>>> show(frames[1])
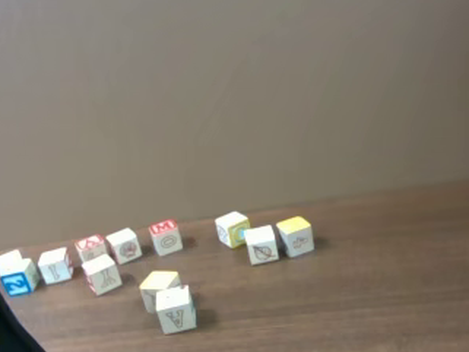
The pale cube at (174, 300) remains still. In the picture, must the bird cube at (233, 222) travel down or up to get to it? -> down
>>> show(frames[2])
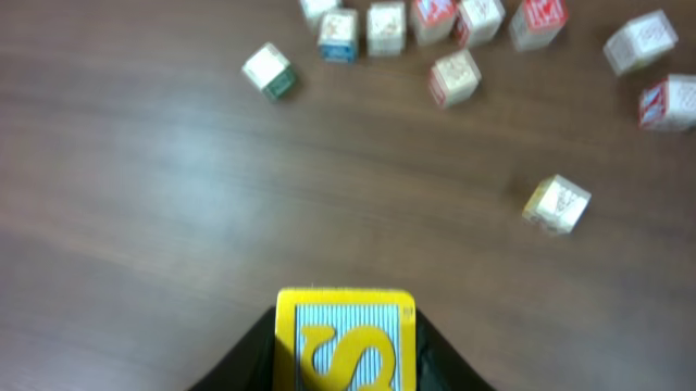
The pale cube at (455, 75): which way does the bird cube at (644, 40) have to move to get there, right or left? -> left
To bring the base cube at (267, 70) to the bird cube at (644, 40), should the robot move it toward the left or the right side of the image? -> right
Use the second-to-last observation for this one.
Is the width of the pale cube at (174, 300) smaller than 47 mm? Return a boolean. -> true
